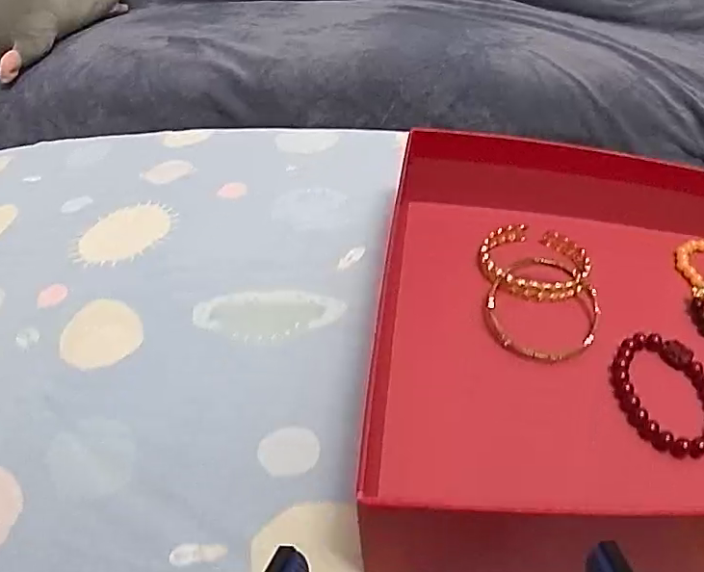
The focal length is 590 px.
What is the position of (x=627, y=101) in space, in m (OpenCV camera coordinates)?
(0.394, -0.292, 0.790)

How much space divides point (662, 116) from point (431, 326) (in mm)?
726

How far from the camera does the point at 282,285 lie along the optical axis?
0.301m

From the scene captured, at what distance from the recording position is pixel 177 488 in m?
0.206

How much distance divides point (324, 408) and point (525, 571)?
10.4 centimetres

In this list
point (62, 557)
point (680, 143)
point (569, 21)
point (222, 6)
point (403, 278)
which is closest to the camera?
point (62, 557)

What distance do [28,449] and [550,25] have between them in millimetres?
982

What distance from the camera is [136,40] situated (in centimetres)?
90.8

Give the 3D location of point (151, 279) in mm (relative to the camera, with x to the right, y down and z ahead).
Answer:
(-109, -7, 310)

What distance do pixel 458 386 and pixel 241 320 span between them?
10.8 cm

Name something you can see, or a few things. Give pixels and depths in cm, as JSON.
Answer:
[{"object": "shallow red cardboard tray", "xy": [657, 539], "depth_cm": 14.6}]

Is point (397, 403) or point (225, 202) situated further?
point (225, 202)

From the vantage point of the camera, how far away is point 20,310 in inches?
11.71

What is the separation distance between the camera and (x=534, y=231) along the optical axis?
0.334 meters

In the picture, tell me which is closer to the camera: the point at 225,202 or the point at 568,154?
the point at 568,154

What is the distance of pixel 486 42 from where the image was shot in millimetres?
837

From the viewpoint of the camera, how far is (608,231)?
0.337 meters

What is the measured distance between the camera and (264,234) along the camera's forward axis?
1.112 ft
